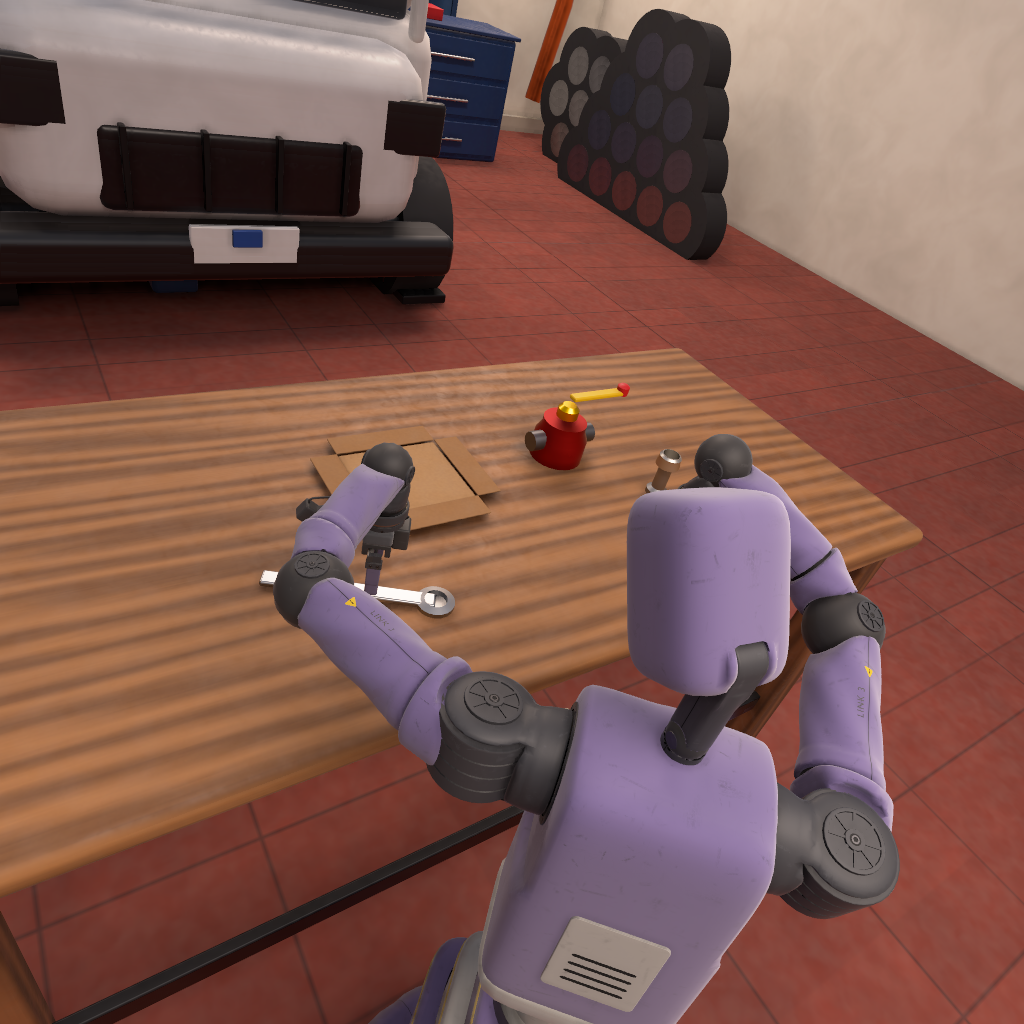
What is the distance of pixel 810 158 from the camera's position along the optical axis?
5.95 m

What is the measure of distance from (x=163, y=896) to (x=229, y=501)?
89.5 centimetres

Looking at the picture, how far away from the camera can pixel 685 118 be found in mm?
5376

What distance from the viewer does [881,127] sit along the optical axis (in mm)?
5446

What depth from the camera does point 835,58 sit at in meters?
5.64

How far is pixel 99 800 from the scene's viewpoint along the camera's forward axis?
0.79 metres

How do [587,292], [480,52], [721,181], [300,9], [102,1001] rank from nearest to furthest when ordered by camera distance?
1. [102,1001]
2. [300,9]
3. [587,292]
4. [721,181]
5. [480,52]

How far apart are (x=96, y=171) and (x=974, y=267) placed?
17.573ft

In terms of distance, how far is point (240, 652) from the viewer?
3.198 feet

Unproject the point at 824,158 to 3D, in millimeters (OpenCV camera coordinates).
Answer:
(2508, -2837, 5856)

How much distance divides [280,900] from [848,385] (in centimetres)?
411.0

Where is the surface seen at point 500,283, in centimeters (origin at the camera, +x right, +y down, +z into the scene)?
(-7.0, -138.7, 443.0)

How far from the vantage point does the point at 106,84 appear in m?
2.50

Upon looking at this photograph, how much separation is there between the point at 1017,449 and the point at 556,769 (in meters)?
4.62

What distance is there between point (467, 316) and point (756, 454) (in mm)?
2575

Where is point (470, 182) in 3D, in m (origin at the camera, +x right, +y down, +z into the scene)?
(-0.339, -2.691, 5.960)

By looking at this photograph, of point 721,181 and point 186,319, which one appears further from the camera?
point 721,181

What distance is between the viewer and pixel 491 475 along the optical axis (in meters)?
1.41

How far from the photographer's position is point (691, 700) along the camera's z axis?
1.882 ft

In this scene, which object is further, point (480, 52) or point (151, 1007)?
point (480, 52)

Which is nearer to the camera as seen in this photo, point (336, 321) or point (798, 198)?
point (336, 321)

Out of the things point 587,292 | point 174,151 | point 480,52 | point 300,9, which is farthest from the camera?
point 480,52

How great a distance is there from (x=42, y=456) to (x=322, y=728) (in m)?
0.69
